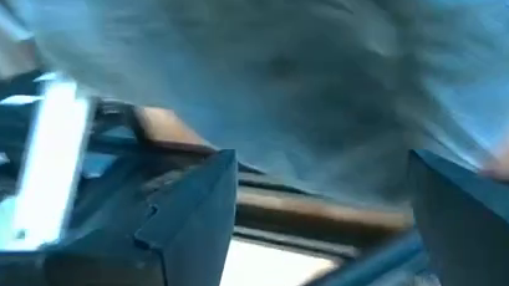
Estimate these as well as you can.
Q1. Sideways, where's the hat at pixel (x=296, y=32) compared to the fingertips? Tell me briefly.
A1. Around 0.9 cm to the left.

Q2. Sideways, where's the crown at pixel (x=296, y=119) compared to the fingertips? Tell me briefly.
A2. Around 0.9 cm to the left.

Q3. Gripper-frame vertical error to the hat at pixel (x=296, y=32)? Tell me briefly.
A3. Nudge it 2.6 cm up.

Q4. What forward advance puts the fingertips level with the crown at pixel (x=296, y=119)? Tell me briefly.
A4. The crown at pixel (x=296, y=119): 4.5 cm.

Q5. How far forward until the jaws are level with the hat at pixel (x=296, y=32)? Tell me briefly.
A5. Approx. 4.8 cm.

